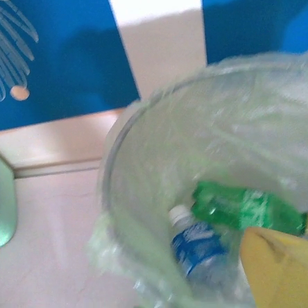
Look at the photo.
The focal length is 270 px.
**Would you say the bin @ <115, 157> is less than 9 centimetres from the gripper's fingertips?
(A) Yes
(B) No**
B

